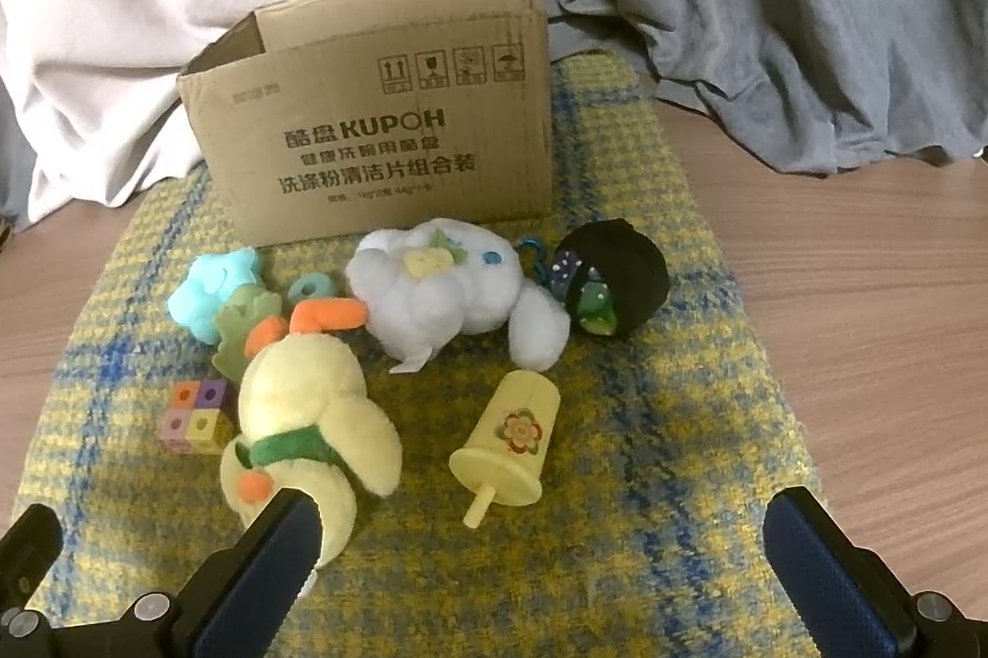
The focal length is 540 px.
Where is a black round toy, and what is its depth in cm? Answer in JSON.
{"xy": [612, 281], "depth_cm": 26.2}
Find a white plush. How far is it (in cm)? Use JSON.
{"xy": [447, 285], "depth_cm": 25.6}
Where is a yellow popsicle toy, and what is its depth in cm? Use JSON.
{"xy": [508, 437], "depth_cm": 22.6}
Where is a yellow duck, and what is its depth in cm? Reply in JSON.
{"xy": [312, 428], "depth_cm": 21.4}
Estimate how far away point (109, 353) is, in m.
0.311
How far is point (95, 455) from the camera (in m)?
0.257
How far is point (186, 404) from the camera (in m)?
0.260
